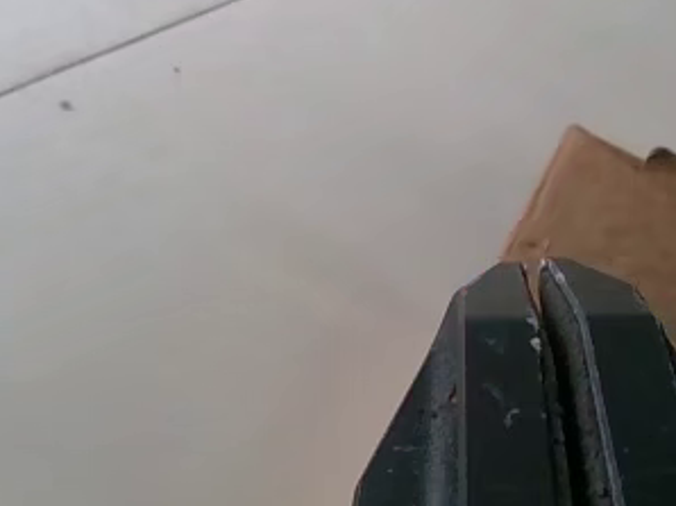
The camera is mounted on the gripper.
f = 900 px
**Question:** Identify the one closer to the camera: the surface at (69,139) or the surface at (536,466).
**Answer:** the surface at (536,466)

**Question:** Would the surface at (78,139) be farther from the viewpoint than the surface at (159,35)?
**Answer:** no

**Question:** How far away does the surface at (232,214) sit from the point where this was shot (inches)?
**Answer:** ~8.6 inches

